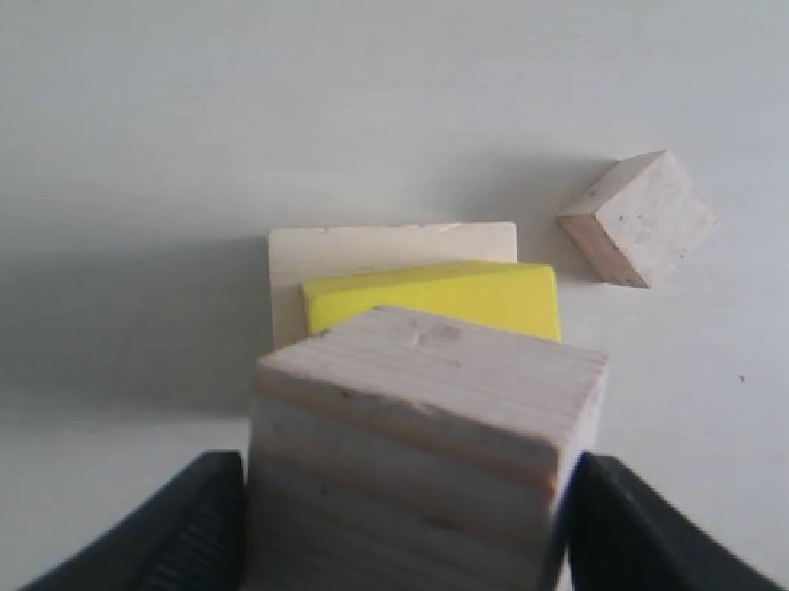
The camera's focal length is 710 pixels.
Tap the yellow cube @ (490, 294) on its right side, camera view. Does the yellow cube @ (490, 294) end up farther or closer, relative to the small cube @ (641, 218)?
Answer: Farther
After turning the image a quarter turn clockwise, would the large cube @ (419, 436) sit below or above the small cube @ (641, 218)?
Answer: Above
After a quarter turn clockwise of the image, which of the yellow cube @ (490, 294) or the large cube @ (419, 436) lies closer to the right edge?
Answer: The yellow cube
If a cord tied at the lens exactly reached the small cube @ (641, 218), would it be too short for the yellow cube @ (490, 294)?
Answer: No
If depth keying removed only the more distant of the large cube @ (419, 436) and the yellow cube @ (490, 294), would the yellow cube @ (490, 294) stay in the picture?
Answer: No
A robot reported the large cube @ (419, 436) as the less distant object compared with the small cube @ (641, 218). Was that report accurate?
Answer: Yes
